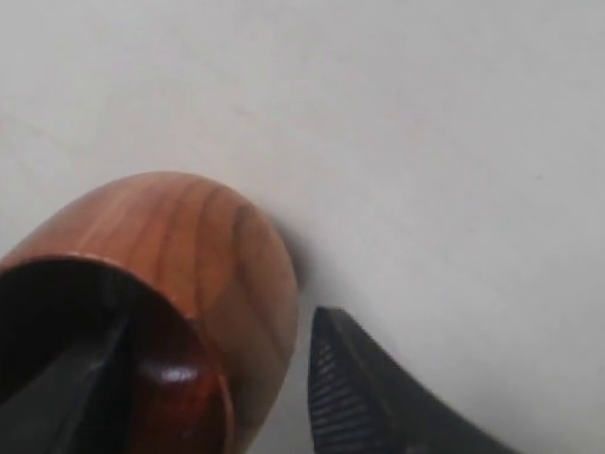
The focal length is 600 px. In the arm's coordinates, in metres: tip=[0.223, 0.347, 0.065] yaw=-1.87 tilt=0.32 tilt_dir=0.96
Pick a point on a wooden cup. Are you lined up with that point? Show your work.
Wooden cup: pixel (171, 249)
Spot straight below the gripper: (224, 350)
Error right in the picture ≈ -0.011 m
Error up in the picture ≈ 0.020 m
Picture right, in the arm's axes = (cos(yaw), sin(yaw)) = (cos(-1.87), sin(-1.87)) = (-0.295, -0.956)
Picture up, in the arm's axes = (-sin(yaw), cos(yaw)) = (0.956, -0.295)
Move = error right × picture right + error up × picture up = -0.011 × (-0.295, -0.956) + 0.020 × (0.956, -0.295) = (0.022, 0.005) m
New position = tip + move = (0.223, 0.347) + (0.022, 0.005) = (0.245, 0.352) m
Distance to move = √(0.022² + 0.005²) = 0.023 m
Lined up (within 0.02 m)? 0.023 ≥ 0.02, so no
